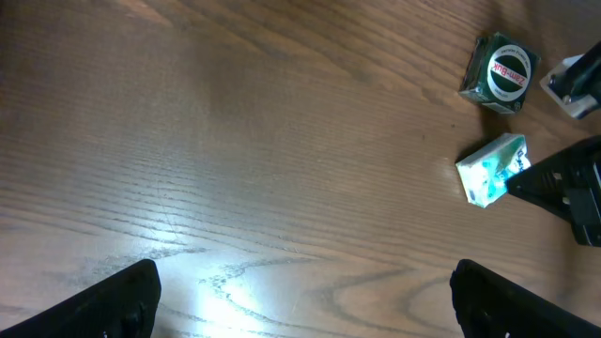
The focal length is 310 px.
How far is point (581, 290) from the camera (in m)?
0.420
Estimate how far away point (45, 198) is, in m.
0.238
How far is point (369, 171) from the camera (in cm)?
31.0
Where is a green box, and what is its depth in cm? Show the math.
Location: (503, 64)
Edge pixels: (471, 61), (528, 84)
Apparent span = √((528 - 471)² + (84 - 61)²) = 61 px
Physical span ≈ 6.5 cm
Distance = focal length × physical span / apparent span = 310 × 6.5 / 61 = 33.0 cm
